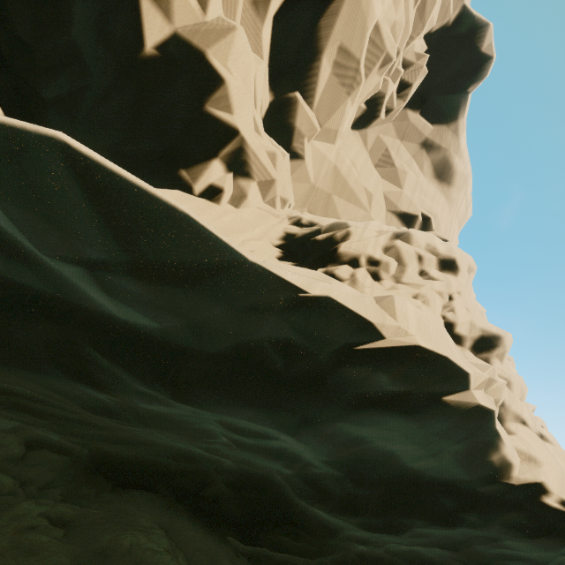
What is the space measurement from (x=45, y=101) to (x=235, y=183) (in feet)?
19.1

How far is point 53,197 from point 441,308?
26.6 feet

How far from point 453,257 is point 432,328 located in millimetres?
6150

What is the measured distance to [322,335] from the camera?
11.3ft

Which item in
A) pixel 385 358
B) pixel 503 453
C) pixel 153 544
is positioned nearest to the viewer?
pixel 385 358

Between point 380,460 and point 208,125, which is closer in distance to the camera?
point 380,460

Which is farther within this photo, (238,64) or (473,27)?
(473,27)

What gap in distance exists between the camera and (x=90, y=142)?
338 inches

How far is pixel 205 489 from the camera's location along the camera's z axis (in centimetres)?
977

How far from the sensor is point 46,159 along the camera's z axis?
68.7 inches

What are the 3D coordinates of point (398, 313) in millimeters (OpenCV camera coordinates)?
(1509, 407, 3672)

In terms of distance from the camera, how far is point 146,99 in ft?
26.0

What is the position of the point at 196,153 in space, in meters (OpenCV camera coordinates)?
(-2.51, -3.77, 8.24)

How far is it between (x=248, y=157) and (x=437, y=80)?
18.5 metres

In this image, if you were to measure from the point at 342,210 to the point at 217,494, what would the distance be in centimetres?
1450

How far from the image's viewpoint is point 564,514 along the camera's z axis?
5730mm

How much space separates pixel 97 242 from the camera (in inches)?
91.2

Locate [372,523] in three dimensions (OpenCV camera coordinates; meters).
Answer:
(2.16, 5.81, 6.80)

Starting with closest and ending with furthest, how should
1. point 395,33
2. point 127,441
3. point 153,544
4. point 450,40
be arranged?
point 153,544 → point 127,441 → point 395,33 → point 450,40

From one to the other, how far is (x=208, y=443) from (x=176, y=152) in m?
8.05

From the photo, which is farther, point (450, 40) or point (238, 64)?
point (450, 40)

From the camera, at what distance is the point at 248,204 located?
9664 millimetres

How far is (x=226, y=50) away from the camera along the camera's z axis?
800 centimetres
